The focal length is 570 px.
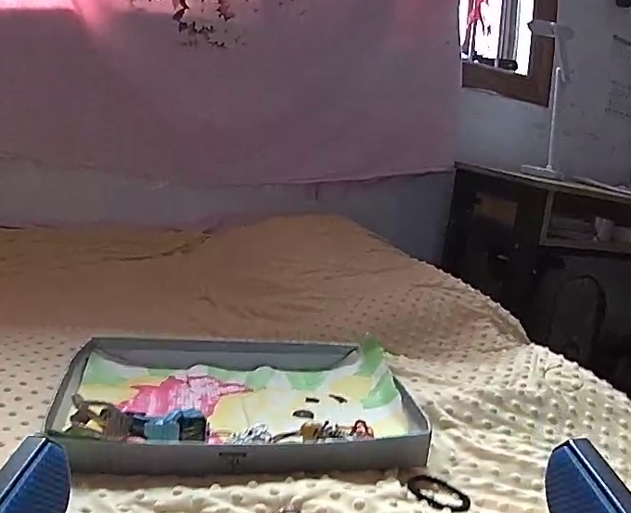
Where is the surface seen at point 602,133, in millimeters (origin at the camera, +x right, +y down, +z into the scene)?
(949, -414, 1695)

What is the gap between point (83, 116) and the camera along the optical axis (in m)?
1.240

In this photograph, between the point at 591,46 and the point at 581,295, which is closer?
the point at 581,295

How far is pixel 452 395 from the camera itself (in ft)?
1.944

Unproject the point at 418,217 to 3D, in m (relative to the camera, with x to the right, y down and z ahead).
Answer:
(0.281, -0.105, 1.538)

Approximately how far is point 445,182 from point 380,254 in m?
0.487

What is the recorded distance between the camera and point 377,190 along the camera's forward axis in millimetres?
1489

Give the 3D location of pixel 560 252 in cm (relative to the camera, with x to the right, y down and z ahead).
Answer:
(58.9, -1.4, 128.6)

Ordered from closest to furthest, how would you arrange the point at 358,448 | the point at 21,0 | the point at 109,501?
the point at 109,501 → the point at 358,448 → the point at 21,0

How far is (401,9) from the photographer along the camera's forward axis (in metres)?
1.395

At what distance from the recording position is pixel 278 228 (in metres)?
1.265

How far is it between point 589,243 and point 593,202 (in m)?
0.108

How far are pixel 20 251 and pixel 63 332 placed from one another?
0.554m

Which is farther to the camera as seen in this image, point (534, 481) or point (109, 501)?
point (534, 481)

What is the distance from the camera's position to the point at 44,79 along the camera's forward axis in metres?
1.193

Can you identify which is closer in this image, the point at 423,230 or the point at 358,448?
the point at 358,448

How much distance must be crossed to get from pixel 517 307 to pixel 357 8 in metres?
0.841

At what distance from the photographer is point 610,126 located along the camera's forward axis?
1698 mm

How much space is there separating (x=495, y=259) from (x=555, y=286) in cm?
20.1

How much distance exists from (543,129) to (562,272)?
57.2cm

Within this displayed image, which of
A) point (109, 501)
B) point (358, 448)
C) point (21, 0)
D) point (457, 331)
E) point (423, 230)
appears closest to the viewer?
point (109, 501)

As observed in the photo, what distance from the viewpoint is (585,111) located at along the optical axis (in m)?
1.659

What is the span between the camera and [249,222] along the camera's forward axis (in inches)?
55.75
